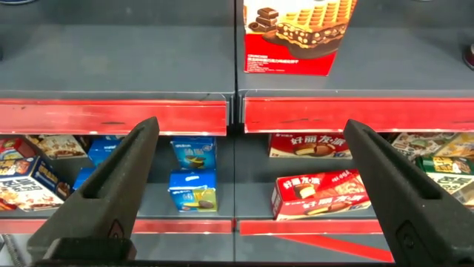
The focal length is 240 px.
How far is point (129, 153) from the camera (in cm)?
9.5
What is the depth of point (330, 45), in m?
0.26
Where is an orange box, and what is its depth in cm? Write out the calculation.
Pixel: (297, 28)
Opposite edges: (245, 37), (342, 37)
Apparent size = 342 − 245 = 97 px
Actual size ≈ 10.0 cm
Distance from the camera = focal length × actual size / apparent size = 240 × 10.0 / 97 = 24.7 cm
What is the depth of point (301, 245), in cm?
67.3
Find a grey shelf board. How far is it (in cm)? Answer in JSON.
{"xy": [107, 49], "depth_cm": 31.3}
